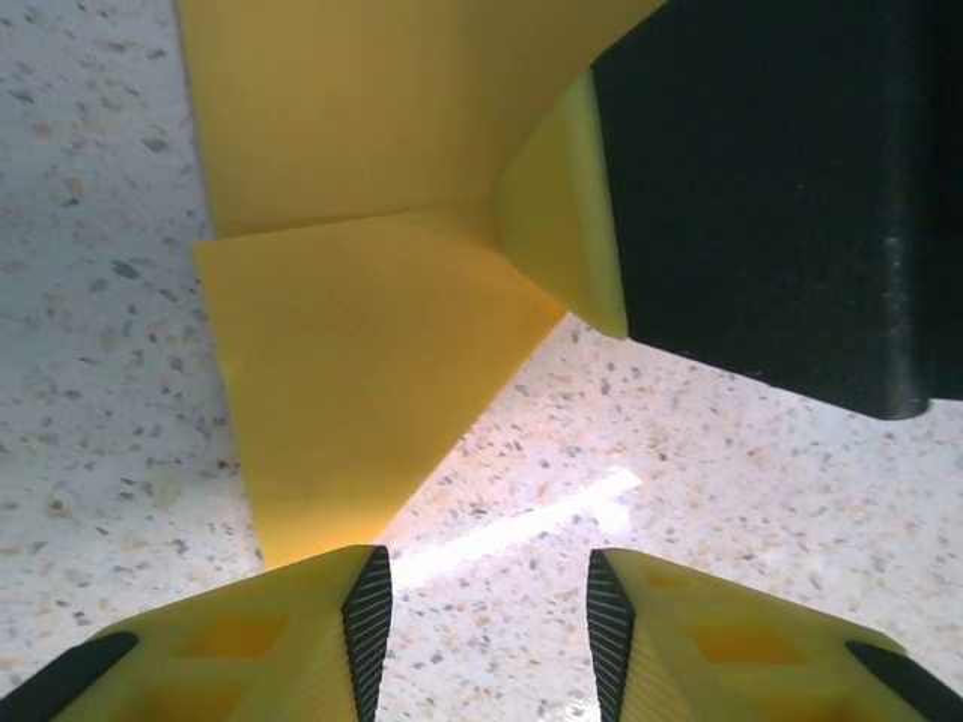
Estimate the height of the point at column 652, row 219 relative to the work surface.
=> 72mm
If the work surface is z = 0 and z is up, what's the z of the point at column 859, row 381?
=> 88mm
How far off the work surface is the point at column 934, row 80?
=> 96mm
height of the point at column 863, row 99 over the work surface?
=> 91mm
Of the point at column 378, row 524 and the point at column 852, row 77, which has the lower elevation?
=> the point at column 378, row 524
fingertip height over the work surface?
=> 53mm
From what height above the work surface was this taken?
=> 138mm
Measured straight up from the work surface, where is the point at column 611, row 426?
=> 0mm
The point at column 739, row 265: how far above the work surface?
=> 80mm
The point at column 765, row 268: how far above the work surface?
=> 82mm
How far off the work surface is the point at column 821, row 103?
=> 88mm
